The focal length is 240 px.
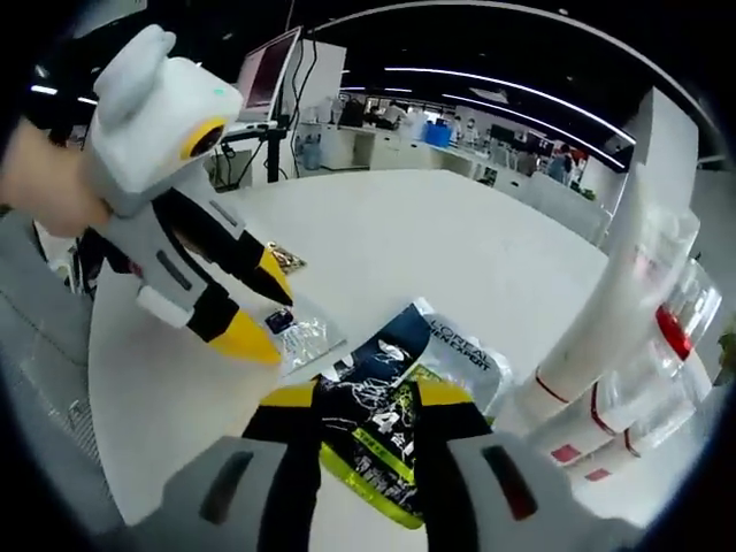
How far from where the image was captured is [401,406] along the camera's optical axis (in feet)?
0.456

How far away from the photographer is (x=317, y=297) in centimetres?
21.8

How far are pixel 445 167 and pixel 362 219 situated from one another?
2.630 meters

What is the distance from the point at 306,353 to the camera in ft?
0.548

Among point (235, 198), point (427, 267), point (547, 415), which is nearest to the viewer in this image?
point (547, 415)

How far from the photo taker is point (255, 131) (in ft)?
1.312

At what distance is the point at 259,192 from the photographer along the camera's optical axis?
422mm

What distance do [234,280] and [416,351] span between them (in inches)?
7.28

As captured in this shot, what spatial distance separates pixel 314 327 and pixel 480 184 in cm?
92.1

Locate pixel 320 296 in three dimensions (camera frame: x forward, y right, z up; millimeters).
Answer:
(220, -42, -19)

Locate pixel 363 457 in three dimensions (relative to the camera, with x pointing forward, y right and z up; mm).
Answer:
(110, -1, -104)

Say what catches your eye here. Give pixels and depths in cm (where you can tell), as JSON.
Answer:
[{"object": "black-and-green pack", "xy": [368, 432], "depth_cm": 12.2}, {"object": "gold sachet", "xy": [283, 259]}]

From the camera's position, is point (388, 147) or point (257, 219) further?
point (388, 147)

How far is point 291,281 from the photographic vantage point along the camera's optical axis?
23.0 centimetres

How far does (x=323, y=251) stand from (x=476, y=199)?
1.764ft

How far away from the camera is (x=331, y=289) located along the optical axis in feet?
0.755

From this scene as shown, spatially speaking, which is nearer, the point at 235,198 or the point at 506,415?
the point at 506,415

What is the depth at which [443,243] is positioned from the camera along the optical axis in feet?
1.137
